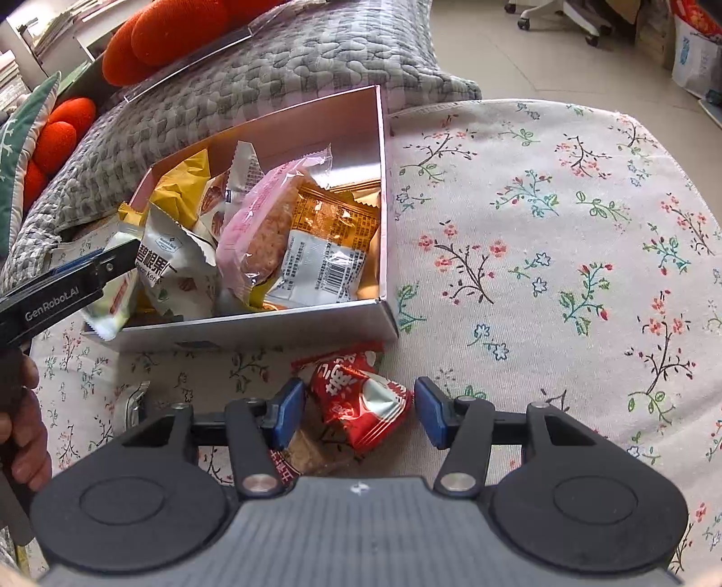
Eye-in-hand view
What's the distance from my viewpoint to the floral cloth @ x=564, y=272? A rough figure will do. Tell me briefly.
Maybe 7 inches.

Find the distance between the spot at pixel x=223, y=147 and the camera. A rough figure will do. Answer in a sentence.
The depth is 11 inches.

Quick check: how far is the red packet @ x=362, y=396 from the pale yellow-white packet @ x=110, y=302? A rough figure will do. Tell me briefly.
~7 inches

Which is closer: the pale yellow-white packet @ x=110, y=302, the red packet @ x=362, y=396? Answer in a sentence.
It's the red packet.

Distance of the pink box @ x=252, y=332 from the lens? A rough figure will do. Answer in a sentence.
It's about 7 inches away.

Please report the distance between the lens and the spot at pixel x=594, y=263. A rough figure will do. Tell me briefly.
Roughly 7 inches.

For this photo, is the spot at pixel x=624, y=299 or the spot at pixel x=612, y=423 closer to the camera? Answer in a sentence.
I'd say the spot at pixel x=612, y=423.

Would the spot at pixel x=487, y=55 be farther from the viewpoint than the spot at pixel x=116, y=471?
yes

